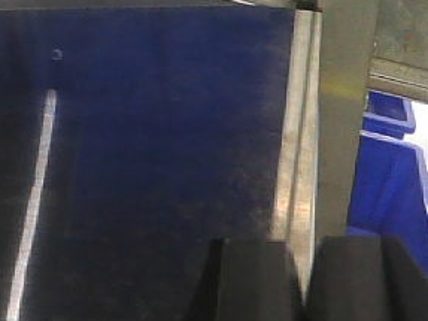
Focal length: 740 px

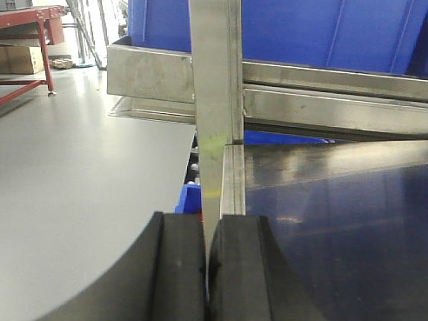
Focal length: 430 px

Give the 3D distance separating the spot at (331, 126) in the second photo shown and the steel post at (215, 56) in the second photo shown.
Approximately 7.3 in
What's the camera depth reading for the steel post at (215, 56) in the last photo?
Approximately 21.2 in
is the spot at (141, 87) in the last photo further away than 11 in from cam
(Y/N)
Y
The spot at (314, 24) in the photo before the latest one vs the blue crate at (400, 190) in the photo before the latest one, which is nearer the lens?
The spot at (314, 24) in the photo before the latest one
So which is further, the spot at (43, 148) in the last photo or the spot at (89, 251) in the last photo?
The spot at (43, 148) in the last photo
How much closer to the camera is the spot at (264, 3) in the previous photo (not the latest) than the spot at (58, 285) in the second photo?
34.2 in
